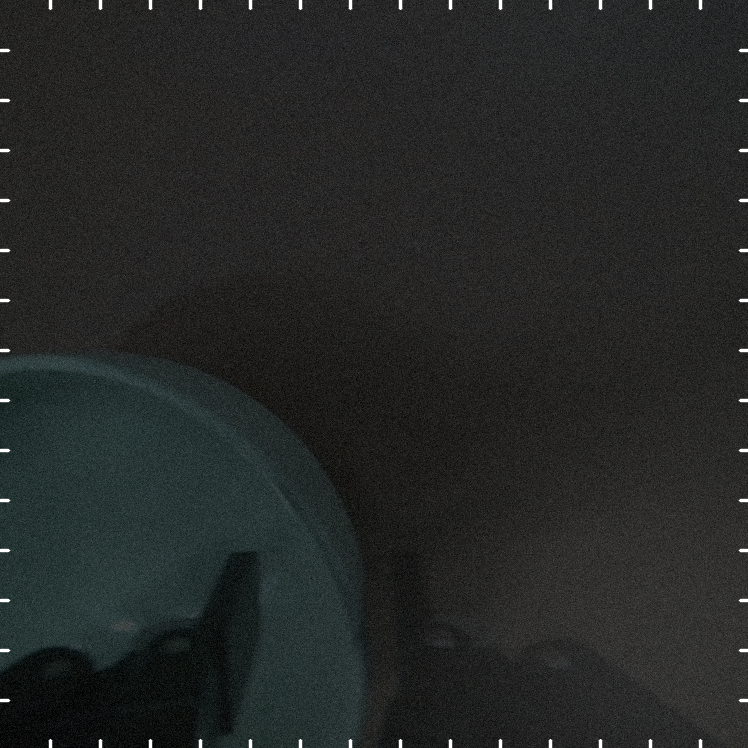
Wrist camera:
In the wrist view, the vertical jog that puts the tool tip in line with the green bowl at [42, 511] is 0.012 m up.
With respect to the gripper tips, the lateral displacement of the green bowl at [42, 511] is 0.079 m left.
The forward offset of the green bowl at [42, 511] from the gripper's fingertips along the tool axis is 0.017 m.
